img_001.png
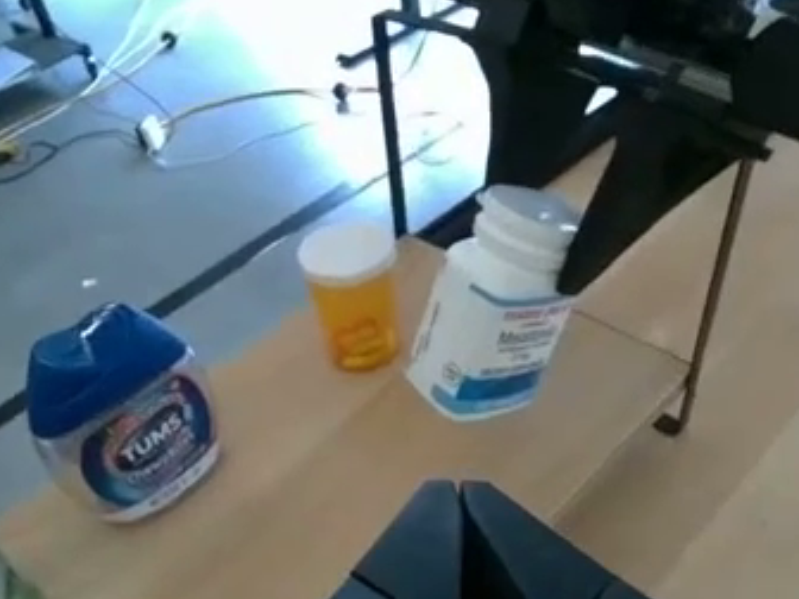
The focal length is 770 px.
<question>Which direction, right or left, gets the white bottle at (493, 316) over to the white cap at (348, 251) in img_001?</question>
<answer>left</answer>
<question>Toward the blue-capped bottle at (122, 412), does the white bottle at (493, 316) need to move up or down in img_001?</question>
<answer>down</answer>
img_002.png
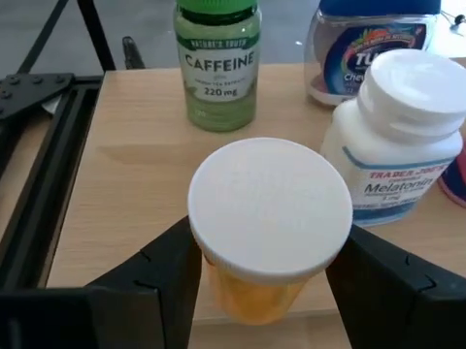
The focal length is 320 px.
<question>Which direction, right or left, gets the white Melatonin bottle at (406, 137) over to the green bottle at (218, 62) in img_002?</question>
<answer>left</answer>
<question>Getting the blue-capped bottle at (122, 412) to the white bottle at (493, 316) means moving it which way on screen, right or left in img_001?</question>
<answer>right</answer>
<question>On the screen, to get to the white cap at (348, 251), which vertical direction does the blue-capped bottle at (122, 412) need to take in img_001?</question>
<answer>up</answer>
